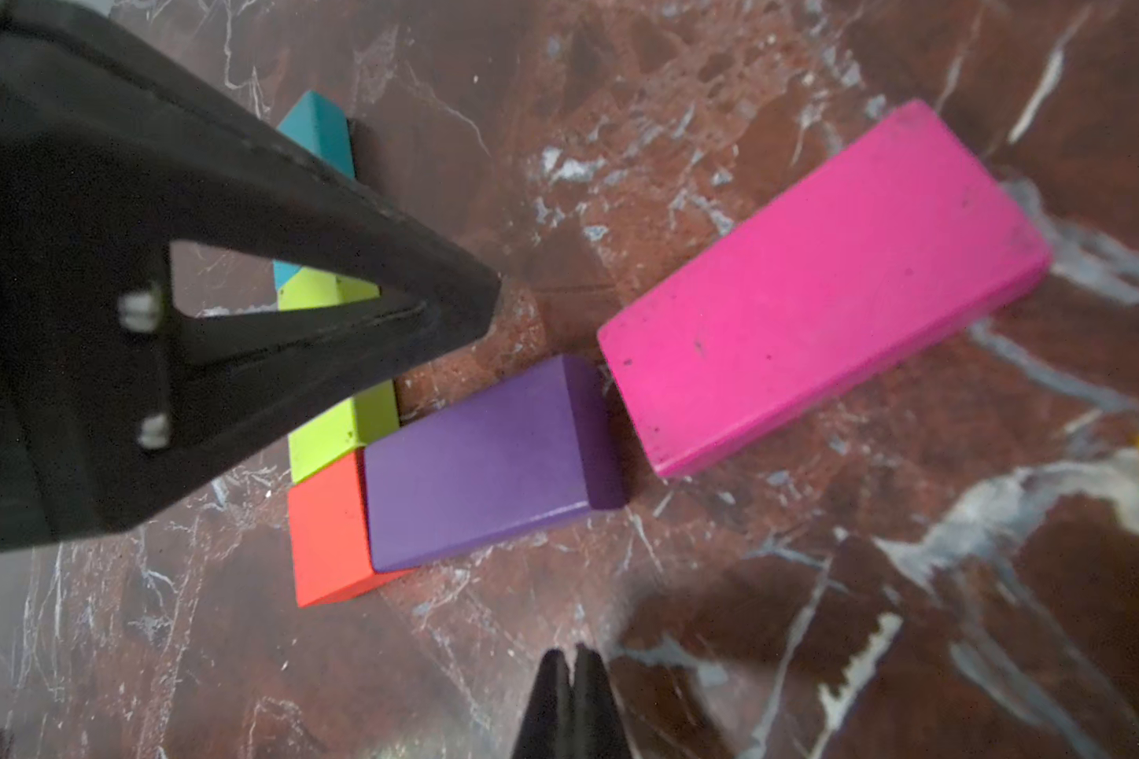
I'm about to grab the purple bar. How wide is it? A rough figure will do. I'd put it at 3 centimetres.
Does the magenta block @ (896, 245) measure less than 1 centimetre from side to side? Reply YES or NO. NO
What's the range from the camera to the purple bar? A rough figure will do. Estimated at 11 centimetres.
